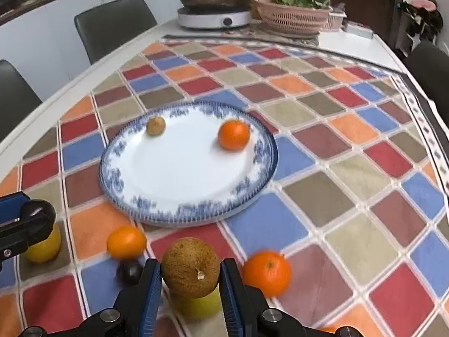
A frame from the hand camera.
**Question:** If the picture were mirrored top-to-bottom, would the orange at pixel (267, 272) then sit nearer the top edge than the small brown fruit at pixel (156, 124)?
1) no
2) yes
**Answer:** 2) yes

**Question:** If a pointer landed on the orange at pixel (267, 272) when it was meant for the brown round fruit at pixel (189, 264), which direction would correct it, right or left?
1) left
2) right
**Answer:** 1) left

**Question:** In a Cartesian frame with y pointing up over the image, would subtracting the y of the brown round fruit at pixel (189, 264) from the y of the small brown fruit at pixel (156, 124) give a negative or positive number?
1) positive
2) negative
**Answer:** 1) positive

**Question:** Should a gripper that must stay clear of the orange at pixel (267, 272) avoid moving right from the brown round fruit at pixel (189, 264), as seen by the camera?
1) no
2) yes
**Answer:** 2) yes

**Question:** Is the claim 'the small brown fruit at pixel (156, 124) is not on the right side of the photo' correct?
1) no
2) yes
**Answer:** 2) yes

